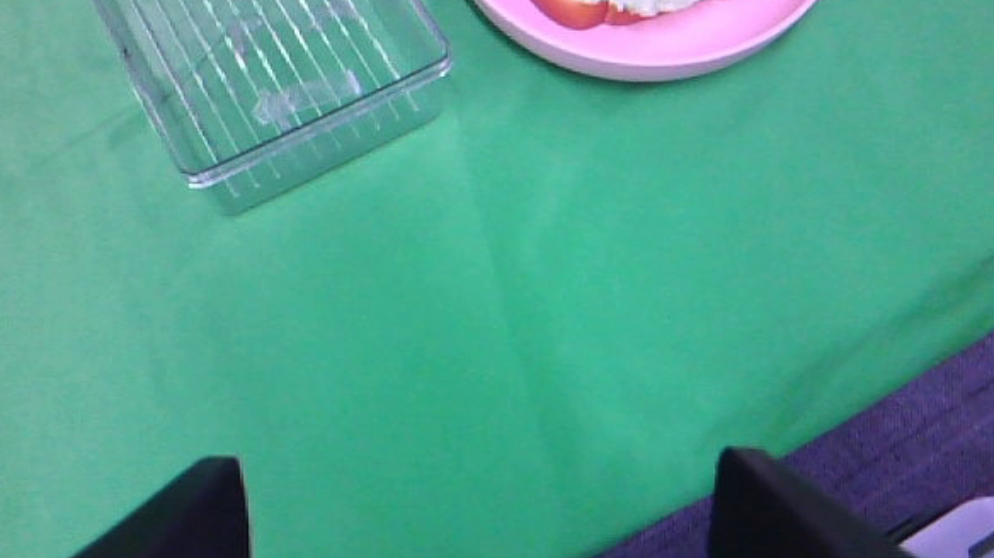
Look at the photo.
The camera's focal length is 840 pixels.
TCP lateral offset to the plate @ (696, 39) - 0.119 meters to the right
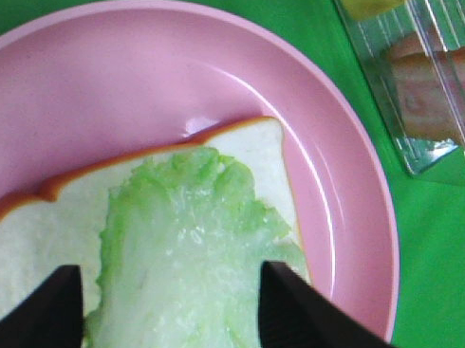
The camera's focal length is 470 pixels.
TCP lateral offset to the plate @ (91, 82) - 0.029 meters to the left
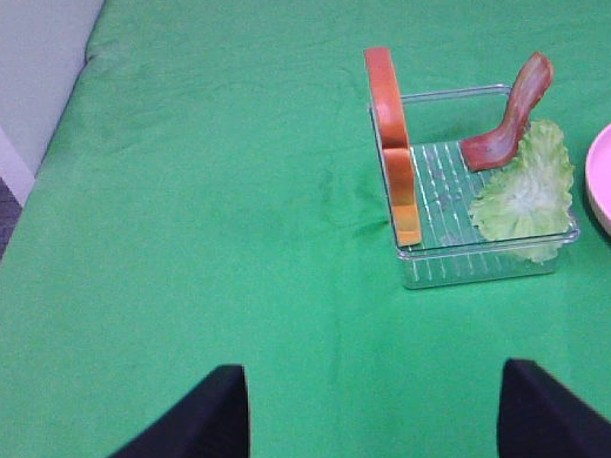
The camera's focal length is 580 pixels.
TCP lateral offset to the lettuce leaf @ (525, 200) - 0.134 meters to the right
